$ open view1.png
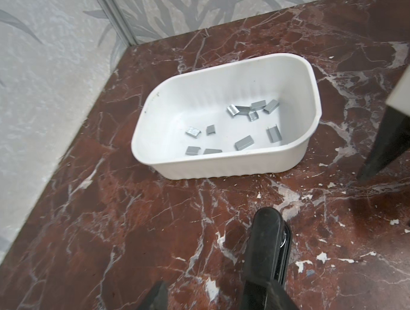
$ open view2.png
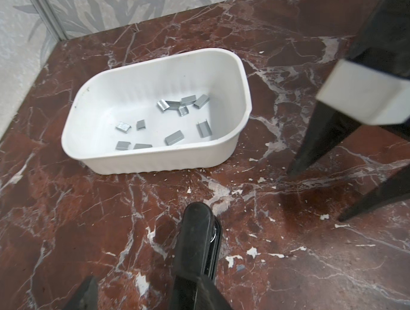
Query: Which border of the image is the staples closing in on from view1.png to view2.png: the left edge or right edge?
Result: left edge
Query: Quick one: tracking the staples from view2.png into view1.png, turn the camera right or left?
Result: right
